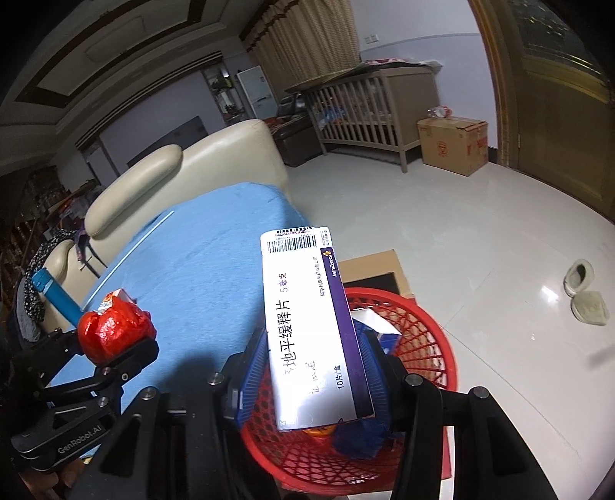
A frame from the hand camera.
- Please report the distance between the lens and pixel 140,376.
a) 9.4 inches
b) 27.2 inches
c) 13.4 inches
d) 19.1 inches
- a
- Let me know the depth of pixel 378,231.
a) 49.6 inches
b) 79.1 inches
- a
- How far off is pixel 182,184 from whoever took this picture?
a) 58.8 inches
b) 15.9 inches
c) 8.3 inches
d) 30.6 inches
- d
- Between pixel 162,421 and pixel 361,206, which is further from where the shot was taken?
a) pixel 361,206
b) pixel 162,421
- a
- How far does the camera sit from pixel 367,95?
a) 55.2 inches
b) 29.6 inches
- a
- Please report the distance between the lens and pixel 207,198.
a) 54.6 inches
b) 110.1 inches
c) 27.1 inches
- c
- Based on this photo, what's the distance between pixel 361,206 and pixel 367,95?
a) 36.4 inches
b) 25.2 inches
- a
